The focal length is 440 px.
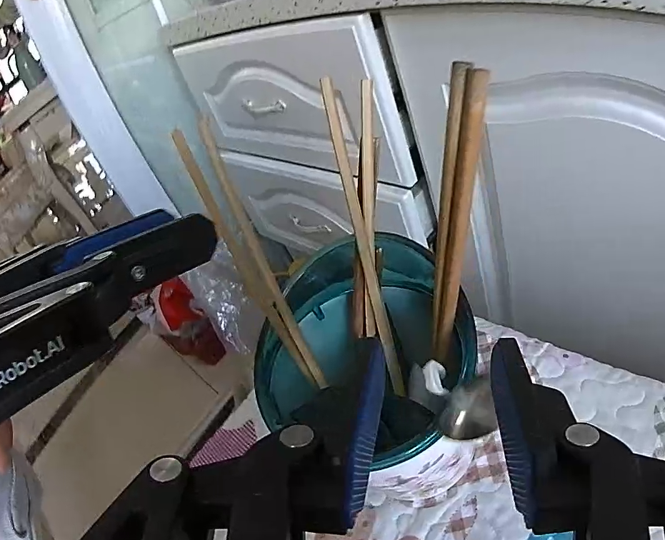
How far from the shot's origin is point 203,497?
7.4cm

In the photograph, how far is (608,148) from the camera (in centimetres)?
31.5

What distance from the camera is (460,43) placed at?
1.127ft

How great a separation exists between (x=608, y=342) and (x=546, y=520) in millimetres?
550

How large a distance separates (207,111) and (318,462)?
76.5 cm

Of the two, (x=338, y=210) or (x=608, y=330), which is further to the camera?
(x=338, y=210)

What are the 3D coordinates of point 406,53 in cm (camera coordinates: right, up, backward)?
(6.6, 21.4, -39.6)

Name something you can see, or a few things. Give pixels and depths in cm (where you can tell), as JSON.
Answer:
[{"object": "metal spoon", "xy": [468, 413], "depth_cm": 17.4}, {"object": "teal transparent utensil holder", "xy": [283, 378]}, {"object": "white spoon", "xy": [432, 378], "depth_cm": 17.6}]

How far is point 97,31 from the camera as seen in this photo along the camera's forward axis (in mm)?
615

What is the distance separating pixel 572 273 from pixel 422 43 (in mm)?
310

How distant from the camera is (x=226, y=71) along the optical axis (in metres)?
0.605

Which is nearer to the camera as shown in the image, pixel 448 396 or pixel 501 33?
pixel 448 396

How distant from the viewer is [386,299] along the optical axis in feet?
0.865

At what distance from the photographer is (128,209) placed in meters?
0.764

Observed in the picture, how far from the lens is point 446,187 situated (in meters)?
0.182

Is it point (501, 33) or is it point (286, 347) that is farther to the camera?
point (501, 33)

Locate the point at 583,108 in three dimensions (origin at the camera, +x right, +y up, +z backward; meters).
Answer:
(0.206, 0.136, -0.308)

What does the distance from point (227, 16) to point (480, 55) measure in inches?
14.09
